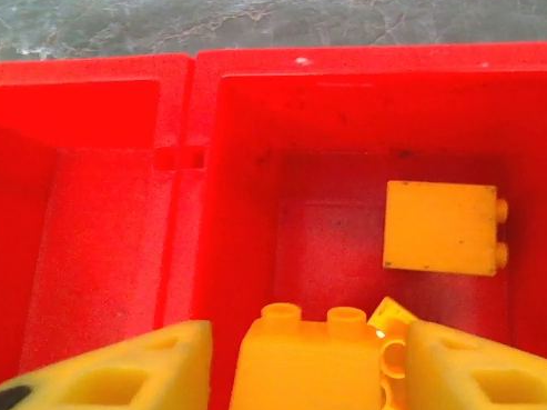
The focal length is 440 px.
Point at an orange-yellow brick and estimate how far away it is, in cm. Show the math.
Position in the image: (309, 387)
Edge pixels: (235, 376), (381, 376)
Span in pixels = 381 - 235 = 146 px
True span ≈ 3.1 cm
Distance = focal length · true span / span in pixels = 440 · 3.1 / 146 = 9.3 cm
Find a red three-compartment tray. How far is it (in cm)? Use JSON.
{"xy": [394, 66], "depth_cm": 12.2}
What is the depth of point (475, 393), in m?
0.063
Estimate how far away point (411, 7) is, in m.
0.211
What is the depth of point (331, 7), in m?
0.219
